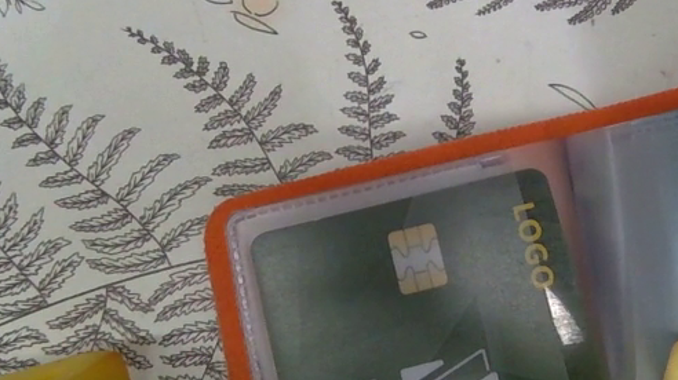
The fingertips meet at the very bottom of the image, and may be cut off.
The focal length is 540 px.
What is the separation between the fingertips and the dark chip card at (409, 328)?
0.3 inches
